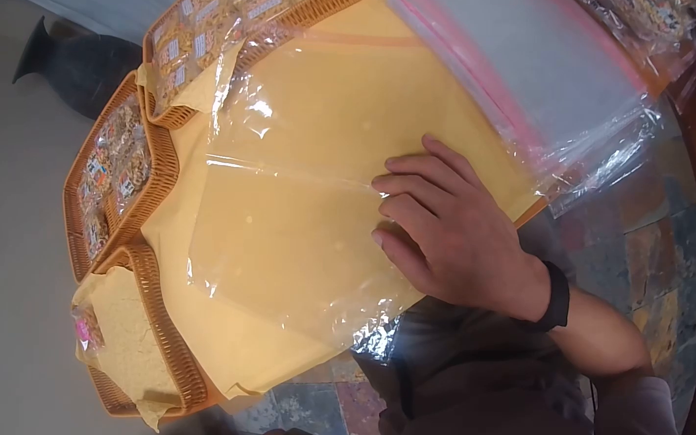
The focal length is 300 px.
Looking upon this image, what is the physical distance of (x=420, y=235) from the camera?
20.5 centimetres

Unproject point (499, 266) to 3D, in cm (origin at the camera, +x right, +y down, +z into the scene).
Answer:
(11.3, 3.6, 20.2)

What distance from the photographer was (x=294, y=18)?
0.940ft

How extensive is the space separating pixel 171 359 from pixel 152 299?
0.081m

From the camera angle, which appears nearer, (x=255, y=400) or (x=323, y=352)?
(x=323, y=352)

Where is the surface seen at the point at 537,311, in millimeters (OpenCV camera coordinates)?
(156, 76, 203)

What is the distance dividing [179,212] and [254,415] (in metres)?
1.186

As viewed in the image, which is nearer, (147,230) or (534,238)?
(147,230)

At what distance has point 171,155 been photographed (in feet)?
1.146

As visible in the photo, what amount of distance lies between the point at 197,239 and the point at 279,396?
41.21 inches

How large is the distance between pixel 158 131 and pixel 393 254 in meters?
0.354

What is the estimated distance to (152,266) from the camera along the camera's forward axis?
35.0cm

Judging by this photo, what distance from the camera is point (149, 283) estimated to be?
0.335 m

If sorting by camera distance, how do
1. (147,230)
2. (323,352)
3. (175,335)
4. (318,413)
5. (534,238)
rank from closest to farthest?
(323,352)
(175,335)
(147,230)
(534,238)
(318,413)

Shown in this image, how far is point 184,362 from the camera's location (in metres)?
0.319

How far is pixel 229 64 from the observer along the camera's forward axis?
289 millimetres

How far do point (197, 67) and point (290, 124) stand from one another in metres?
0.163

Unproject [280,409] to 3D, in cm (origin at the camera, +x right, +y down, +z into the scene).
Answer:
(-28.2, 80.7, 105.7)

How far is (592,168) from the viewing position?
21.1cm

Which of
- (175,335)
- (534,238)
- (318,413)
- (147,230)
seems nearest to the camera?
(175,335)

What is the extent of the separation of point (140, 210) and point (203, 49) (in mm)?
230

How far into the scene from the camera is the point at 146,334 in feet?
1.156

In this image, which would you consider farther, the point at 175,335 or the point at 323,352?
the point at 175,335
